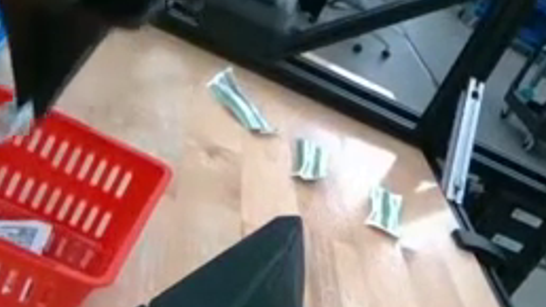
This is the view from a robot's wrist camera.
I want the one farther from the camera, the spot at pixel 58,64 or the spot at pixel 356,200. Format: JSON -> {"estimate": "spot at pixel 356,200"}
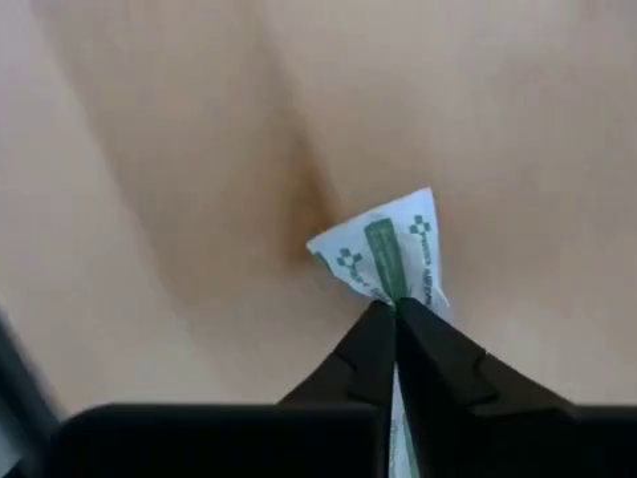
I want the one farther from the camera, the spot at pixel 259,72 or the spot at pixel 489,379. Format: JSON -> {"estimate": "spot at pixel 259,72"}
